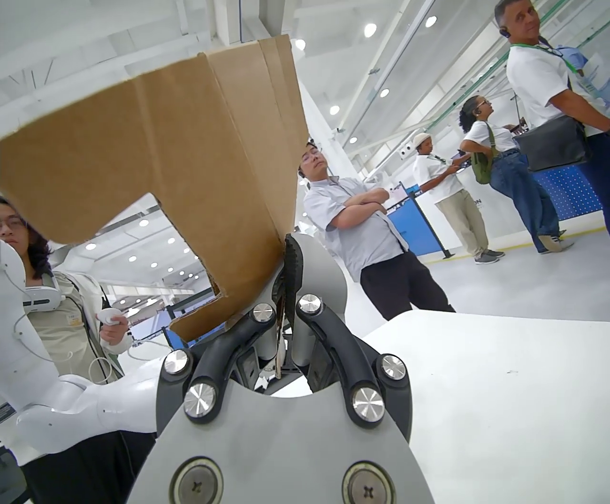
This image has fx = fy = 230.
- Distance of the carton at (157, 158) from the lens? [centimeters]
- Estimated at 6.8 centimeters.
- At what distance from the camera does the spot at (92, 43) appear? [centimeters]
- Estimated at 218.0 centimeters.
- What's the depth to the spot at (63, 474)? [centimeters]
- Depth: 41.6 centimeters.
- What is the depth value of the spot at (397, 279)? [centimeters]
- Close to 113.2 centimeters.
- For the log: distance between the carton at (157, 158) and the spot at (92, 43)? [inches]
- Approximately 142.7 inches.
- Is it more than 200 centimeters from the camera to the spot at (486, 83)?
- Yep
